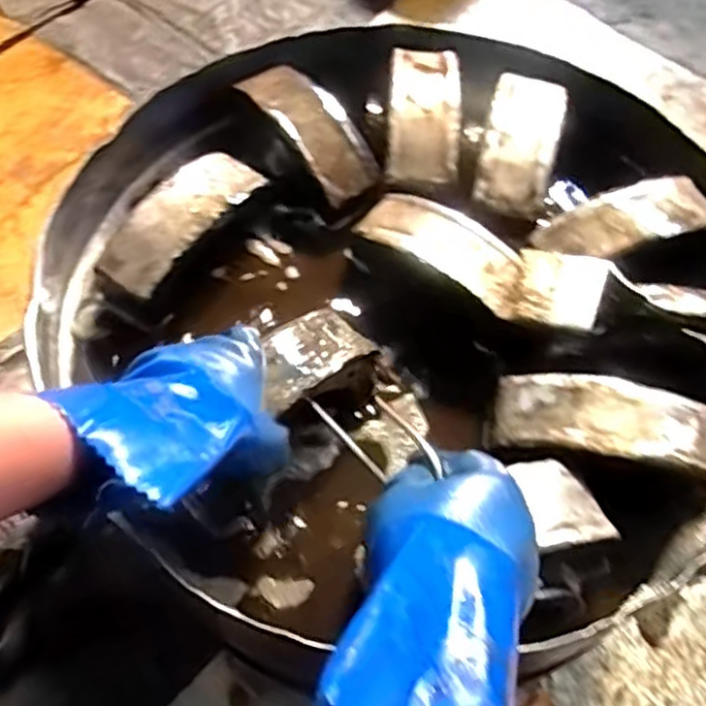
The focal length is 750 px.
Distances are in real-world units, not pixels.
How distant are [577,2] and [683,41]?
220mm

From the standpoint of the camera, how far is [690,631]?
2.669ft

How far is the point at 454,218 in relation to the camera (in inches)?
24.90

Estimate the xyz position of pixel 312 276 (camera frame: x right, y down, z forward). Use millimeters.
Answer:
(-36, -67, 663)

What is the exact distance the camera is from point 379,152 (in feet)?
2.334

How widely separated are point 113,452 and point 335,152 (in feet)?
1.268

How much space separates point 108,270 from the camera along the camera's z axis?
1.980 ft

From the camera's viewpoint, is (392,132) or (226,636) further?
(392,132)

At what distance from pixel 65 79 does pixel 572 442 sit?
121.8cm

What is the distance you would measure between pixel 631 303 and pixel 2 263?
0.923 m

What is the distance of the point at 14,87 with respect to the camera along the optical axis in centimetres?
138.6

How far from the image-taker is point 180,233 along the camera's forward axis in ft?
1.993

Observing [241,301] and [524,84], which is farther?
[524,84]

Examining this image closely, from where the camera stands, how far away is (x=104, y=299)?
2.132 feet

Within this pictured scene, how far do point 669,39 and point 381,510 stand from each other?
142.0cm

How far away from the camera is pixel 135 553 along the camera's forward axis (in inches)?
33.28

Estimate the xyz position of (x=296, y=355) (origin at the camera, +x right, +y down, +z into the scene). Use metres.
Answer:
(-0.042, 0.002, 0.551)

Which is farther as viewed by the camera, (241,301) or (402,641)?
(241,301)

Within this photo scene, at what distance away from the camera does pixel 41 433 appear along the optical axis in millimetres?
365

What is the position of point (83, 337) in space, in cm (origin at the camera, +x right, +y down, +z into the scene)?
(-22.3, -1.2, 62.4)

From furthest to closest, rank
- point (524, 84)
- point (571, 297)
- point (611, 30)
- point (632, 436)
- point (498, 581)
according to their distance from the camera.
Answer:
point (611, 30) > point (524, 84) > point (571, 297) > point (632, 436) > point (498, 581)

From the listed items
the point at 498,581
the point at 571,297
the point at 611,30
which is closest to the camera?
the point at 498,581

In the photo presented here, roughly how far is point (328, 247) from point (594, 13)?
3.649ft
